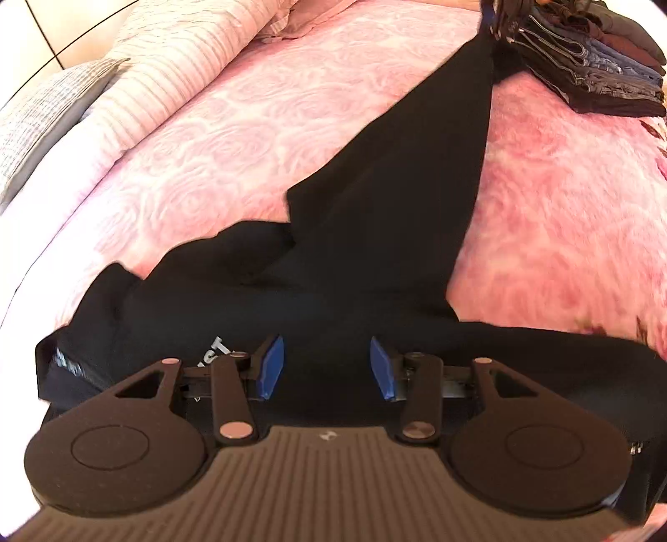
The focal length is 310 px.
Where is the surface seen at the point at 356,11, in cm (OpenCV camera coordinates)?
(6.4, -60.8, 54.8)

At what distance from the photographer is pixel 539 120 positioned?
0.298 meters

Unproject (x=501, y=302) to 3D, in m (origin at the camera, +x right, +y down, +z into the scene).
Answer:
(0.130, 0.025, 0.211)

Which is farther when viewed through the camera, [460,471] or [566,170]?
[566,170]

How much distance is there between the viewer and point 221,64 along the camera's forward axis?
1.479 ft

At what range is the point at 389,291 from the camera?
0.204 meters

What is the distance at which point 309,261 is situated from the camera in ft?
0.716

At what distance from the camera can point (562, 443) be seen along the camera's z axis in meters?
0.046

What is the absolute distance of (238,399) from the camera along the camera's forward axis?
7.5 cm

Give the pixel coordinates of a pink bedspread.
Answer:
[209,146]

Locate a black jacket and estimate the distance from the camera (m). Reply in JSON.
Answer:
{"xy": [292, 317], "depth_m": 0.204}

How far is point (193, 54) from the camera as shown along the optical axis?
1.289 feet

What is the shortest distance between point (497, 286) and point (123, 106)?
556mm

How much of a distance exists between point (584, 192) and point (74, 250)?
25.40 inches

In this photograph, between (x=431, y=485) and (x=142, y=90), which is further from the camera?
(x=142, y=90)

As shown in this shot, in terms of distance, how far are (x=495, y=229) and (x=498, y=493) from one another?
242 mm

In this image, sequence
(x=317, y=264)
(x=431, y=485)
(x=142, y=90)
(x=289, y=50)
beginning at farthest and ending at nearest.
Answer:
(x=289, y=50), (x=142, y=90), (x=317, y=264), (x=431, y=485)

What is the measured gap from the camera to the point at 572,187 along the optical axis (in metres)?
0.249

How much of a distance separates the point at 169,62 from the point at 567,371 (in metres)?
0.624
